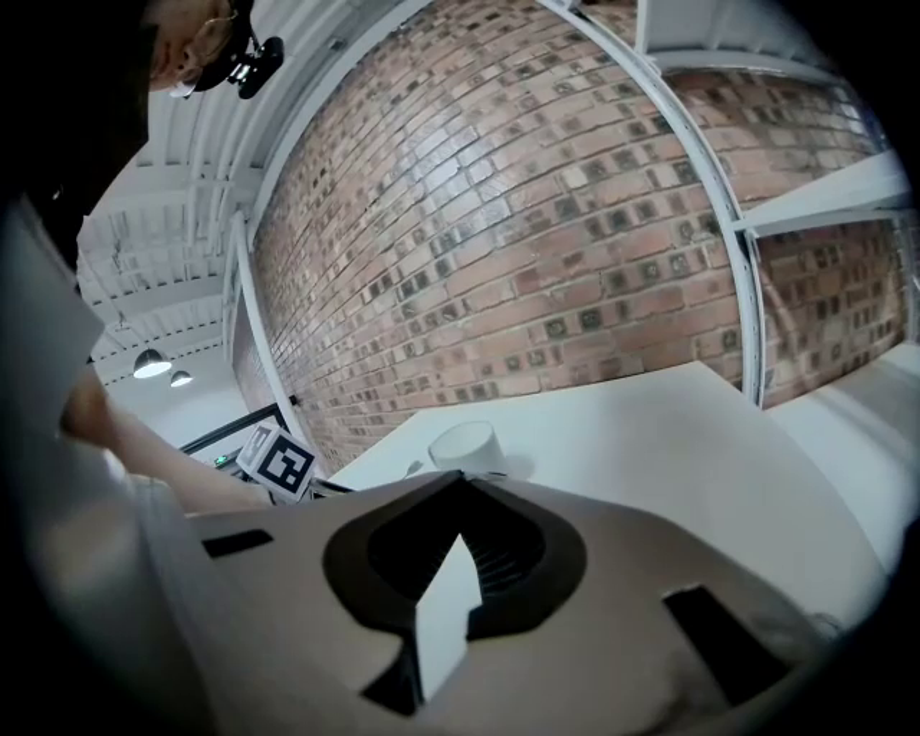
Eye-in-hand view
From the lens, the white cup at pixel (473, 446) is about 30 centimetres away.
